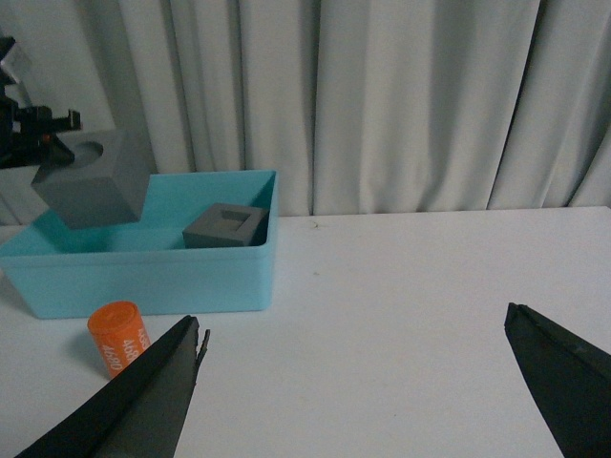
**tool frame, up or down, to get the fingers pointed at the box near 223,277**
It's down in the gripper's frame.

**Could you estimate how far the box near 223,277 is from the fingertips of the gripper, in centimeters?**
About 36.4 centimeters straight-line.

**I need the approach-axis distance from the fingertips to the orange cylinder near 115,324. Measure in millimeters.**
That'd be 187 millimeters.

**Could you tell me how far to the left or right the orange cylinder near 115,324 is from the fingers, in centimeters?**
My estimate is 18.7 centimeters to the left.

